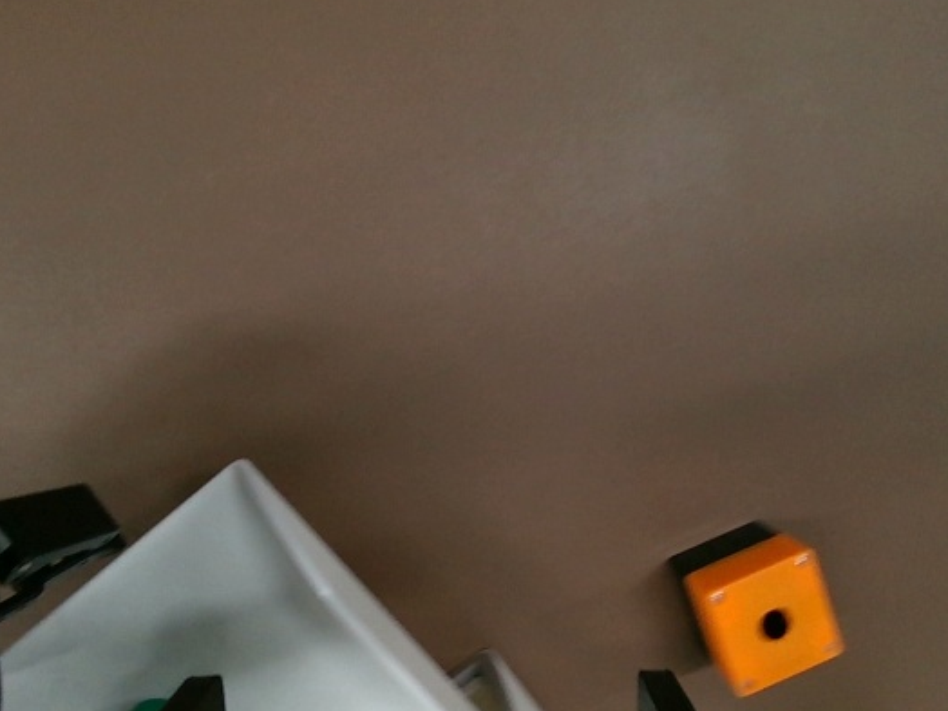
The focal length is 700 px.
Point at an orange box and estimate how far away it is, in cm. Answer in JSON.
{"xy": [753, 583], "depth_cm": 43.0}
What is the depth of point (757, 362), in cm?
47.1
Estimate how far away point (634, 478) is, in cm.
47.5
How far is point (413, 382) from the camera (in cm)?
44.6
